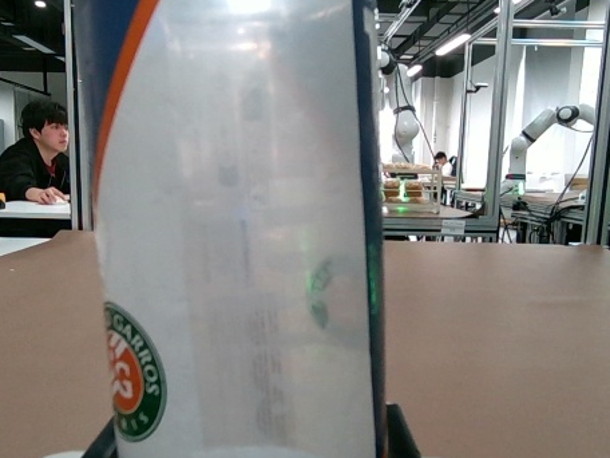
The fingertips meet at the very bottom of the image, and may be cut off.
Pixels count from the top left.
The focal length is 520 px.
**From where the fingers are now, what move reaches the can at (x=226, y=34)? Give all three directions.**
Move 0.2 centimetres left, 10.8 centimetres up and 5.8 centimetres back.

